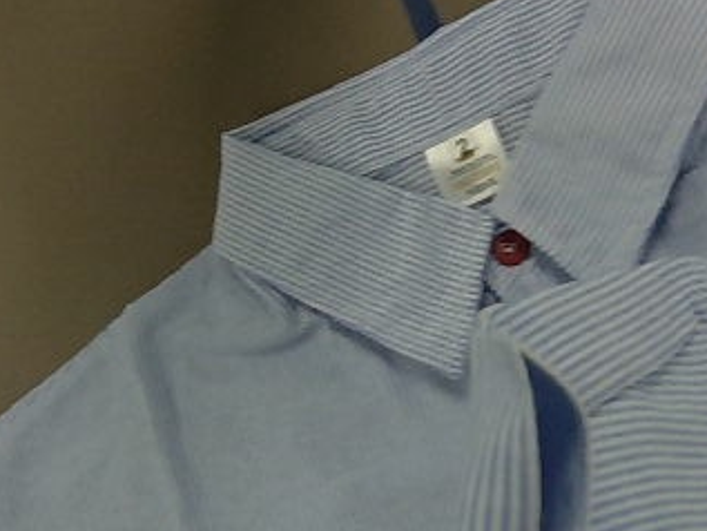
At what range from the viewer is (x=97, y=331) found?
40.0cm

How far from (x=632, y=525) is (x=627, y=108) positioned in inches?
4.97

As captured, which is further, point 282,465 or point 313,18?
point 313,18

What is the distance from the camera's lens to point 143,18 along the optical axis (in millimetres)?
415

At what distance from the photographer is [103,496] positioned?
0.38 metres

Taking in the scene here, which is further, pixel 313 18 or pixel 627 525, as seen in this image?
pixel 313 18

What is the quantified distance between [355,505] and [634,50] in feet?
0.56

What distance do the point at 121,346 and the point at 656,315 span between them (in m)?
0.20

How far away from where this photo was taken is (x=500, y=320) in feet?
1.01

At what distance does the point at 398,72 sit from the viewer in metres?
0.36

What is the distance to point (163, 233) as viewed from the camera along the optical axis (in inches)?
15.55

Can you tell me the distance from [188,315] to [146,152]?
69 mm

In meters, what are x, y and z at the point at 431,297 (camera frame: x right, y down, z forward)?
(0.026, 0.011, 0.339)

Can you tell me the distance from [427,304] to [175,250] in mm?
108

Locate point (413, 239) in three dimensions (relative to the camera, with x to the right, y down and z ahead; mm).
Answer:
(20, -9, 348)

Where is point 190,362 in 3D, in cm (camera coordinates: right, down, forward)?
(-6.0, 3.6, 37.9)

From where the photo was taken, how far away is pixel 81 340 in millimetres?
402

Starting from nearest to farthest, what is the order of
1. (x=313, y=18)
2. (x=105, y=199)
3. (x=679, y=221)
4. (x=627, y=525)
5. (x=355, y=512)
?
1. (x=627, y=525)
2. (x=679, y=221)
3. (x=355, y=512)
4. (x=313, y=18)
5. (x=105, y=199)

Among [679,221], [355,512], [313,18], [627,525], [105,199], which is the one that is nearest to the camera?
[627,525]

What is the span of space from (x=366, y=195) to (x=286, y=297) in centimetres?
4.6

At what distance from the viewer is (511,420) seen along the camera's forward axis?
0.20 metres

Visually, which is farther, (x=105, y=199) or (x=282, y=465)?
(x=105, y=199)

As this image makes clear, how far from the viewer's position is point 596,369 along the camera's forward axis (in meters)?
0.29
